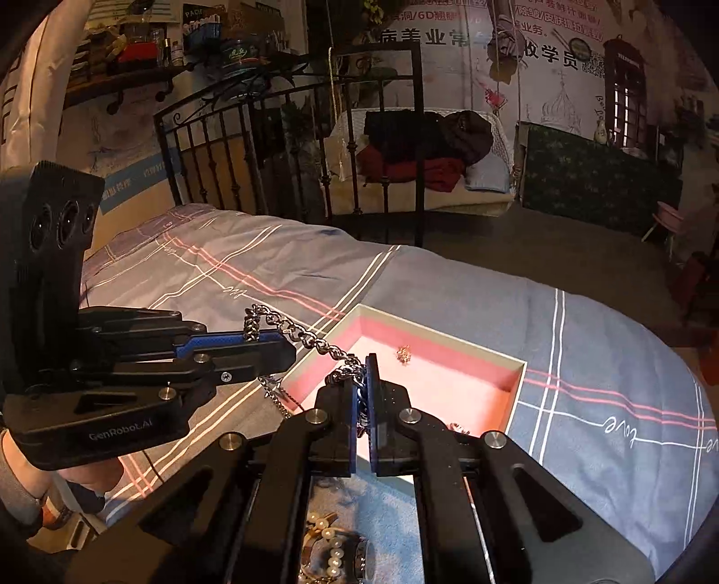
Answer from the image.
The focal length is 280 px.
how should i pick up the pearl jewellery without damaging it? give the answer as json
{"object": "pearl jewellery", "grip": "gentle", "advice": "lift it slowly and avoid pulling or scratching the pearls"}

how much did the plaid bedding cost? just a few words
can't tell from the photo

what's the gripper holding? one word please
chain

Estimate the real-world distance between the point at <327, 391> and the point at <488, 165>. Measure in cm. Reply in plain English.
Straight line: 161.1 cm.

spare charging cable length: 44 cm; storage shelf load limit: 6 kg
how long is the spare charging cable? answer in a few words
44 cm

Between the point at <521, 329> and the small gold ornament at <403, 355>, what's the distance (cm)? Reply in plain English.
I get 17.0 cm.

